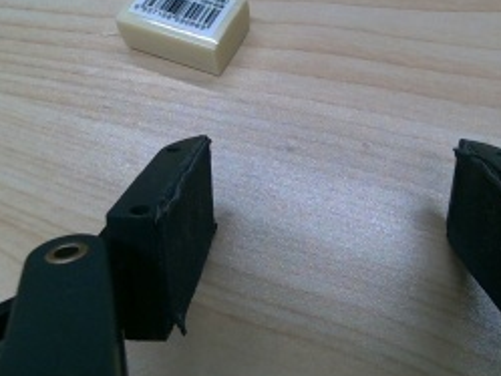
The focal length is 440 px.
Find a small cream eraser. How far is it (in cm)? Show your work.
Pixel: (182, 21)
Opposite edges: (127, 5), (241, 39)
Size in the image = sqrt((241 - 127)**2 + (39 - 5)**2) = 119 px
Physical size ~ 3.4 cm
Distance from the camera = focal length * physical size / size in the image = 440 * 3.4 / 119 = 12.6 cm
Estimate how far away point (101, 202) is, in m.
0.11
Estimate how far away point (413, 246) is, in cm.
10.5
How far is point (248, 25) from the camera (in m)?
0.13
